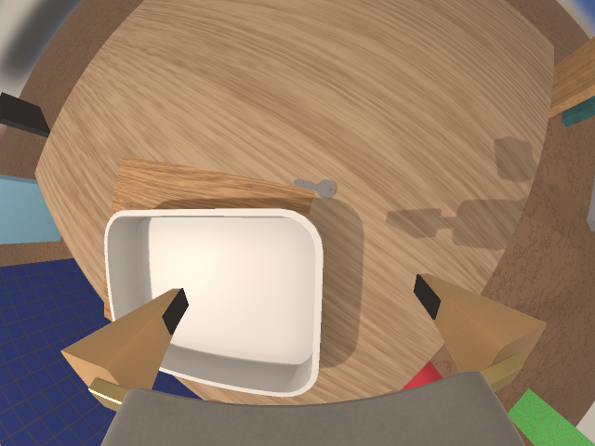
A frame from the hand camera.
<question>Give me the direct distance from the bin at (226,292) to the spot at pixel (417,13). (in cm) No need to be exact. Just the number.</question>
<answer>52</answer>
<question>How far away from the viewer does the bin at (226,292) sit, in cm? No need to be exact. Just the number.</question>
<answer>27</answer>
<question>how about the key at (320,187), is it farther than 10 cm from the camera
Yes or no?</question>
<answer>Yes</answer>
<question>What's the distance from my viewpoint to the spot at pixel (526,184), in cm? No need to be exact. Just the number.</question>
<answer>23</answer>
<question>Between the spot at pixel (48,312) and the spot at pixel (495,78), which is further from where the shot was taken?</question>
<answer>spot at pixel (48,312)</answer>
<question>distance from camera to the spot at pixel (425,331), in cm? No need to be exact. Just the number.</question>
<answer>25</answer>
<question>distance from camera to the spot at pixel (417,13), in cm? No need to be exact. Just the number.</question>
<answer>25</answer>
